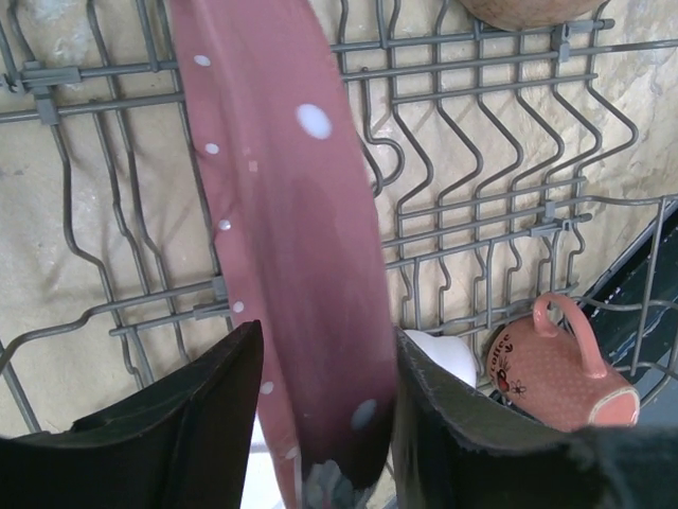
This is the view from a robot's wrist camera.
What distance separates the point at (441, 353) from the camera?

The camera sees the point at (441, 353) at a depth of 31.6 cm.

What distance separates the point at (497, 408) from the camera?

The camera sees the point at (497, 408) at a depth of 8.2 cm.

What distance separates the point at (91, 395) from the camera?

The camera sees the point at (91, 395) at a depth of 27.1 cm.

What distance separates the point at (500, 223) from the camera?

The camera sees the point at (500, 223) at a depth of 32.3 cm.

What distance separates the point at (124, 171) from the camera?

The camera sees the point at (124, 171) at a depth of 23.3 cm.

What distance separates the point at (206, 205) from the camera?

The camera sees the point at (206, 205) at a depth of 25.2 cm.

